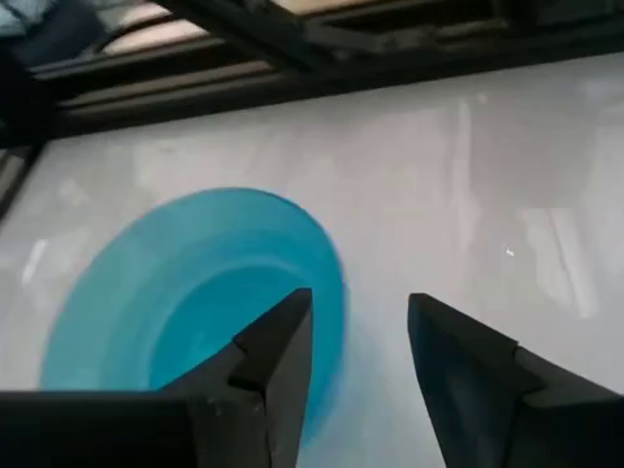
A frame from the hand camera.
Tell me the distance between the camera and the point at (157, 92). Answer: 31.9 cm
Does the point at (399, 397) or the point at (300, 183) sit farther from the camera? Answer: The point at (300, 183)
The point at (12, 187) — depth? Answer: 32.0 cm
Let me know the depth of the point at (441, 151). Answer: 24.8 cm
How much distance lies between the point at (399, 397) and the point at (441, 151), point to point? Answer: 14.3 cm
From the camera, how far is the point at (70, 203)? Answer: 30.4 cm
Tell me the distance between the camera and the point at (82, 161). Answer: 32.9 cm
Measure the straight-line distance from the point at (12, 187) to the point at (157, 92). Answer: 13.1 cm
